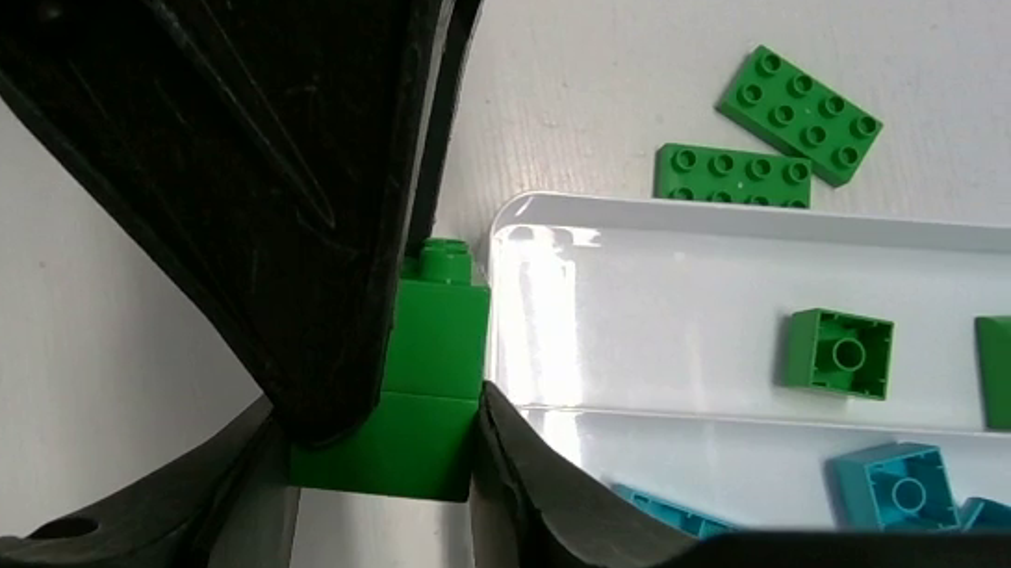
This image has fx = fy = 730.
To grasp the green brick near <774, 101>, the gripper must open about 3 centimeters.
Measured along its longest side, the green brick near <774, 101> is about 6 centimeters.
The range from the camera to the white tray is 30 centimeters.
